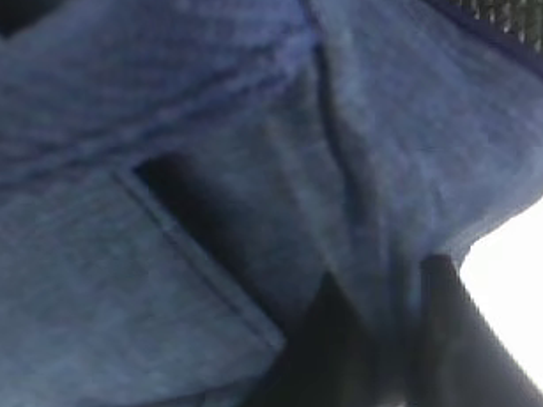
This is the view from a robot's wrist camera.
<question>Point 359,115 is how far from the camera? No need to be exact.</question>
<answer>It's roughly 10 cm from the lens.</answer>
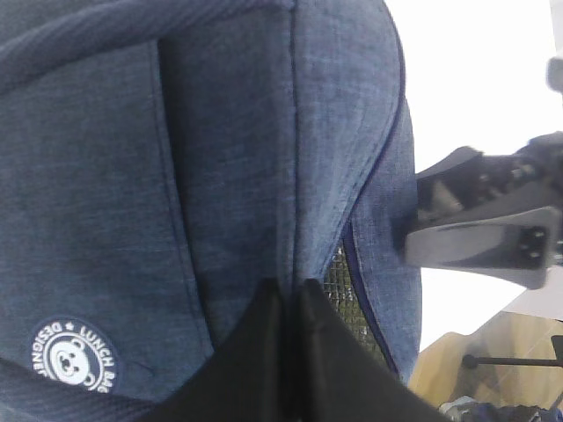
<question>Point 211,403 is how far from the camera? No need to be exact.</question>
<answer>It's roughly 6 cm from the lens.</answer>
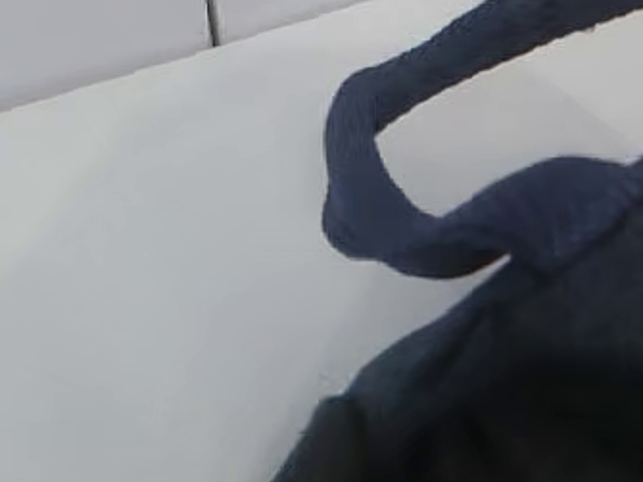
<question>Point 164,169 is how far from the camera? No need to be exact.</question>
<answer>It's roughly 35 cm from the lens.</answer>
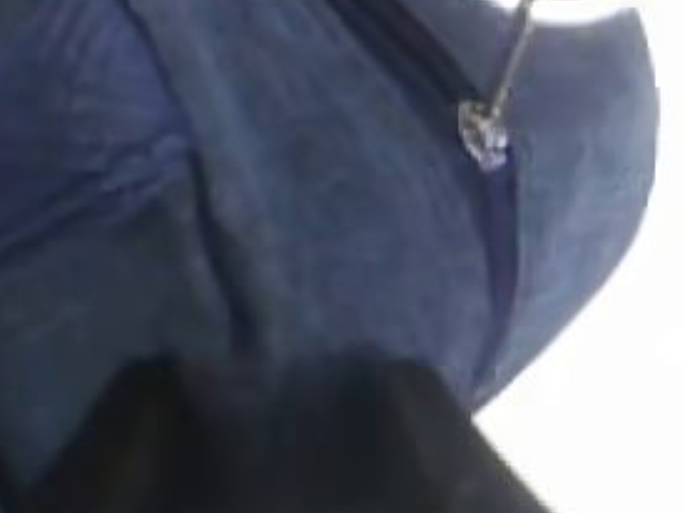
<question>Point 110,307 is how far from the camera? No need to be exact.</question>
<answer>It's roughly 12 cm from the lens.</answer>
